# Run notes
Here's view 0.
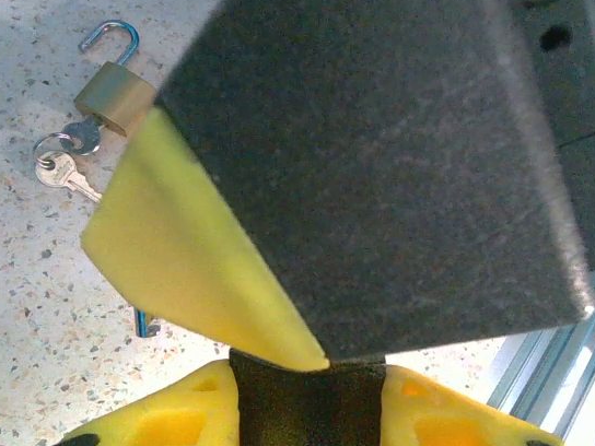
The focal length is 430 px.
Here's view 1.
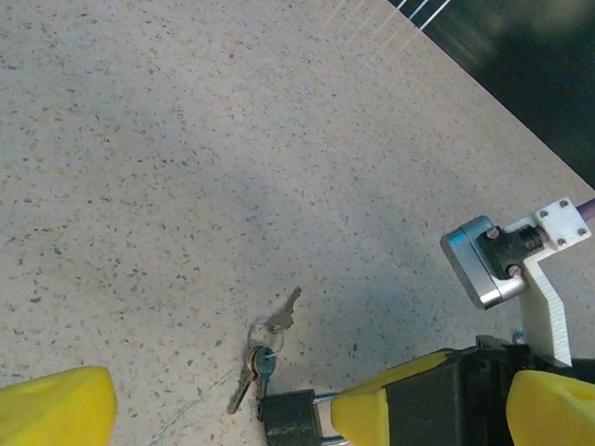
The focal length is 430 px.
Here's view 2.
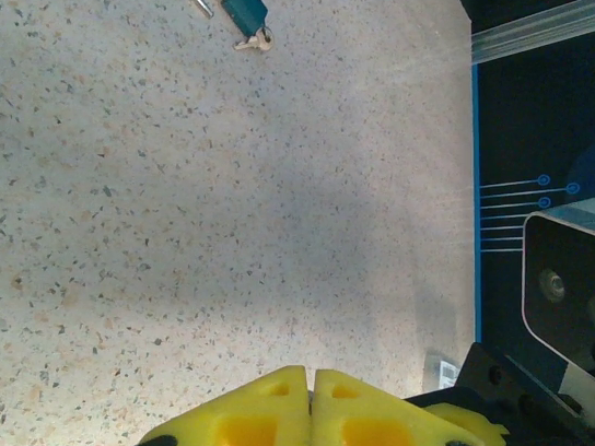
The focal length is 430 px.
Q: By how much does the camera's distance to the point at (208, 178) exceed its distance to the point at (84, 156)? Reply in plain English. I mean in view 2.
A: Roughly 54 millimeters.
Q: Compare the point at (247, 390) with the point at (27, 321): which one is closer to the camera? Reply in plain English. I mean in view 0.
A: I'd say the point at (247, 390).
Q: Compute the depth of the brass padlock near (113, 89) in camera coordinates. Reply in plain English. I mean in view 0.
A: It's roughly 179 millimeters from the lens.
